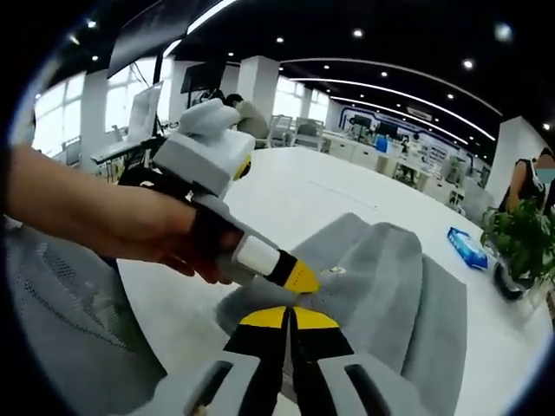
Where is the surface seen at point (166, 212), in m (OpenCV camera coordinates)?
(-0.077, -0.006, 0.101)

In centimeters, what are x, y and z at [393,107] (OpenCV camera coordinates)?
(361.9, -382.4, 443.2)

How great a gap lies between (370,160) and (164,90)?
4.309 meters

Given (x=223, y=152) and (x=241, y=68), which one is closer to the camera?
(x=223, y=152)

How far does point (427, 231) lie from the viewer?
1.395 ft

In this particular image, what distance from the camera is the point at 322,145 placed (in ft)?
8.575

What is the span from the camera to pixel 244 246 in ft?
0.386

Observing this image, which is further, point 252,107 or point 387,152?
point 387,152

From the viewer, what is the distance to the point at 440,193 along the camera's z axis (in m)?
1.860

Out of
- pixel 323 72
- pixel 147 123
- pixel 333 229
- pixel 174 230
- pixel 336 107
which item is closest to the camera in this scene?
pixel 174 230

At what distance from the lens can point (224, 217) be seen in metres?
0.115

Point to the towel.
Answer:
(390, 295)

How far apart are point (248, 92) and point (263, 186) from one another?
3.997 metres

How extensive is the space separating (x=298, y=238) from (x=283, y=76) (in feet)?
18.880

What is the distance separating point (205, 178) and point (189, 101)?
191.5 centimetres

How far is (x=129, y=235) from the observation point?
0.090 metres

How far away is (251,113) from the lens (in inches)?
71.18

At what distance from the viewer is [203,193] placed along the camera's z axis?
11.6 cm
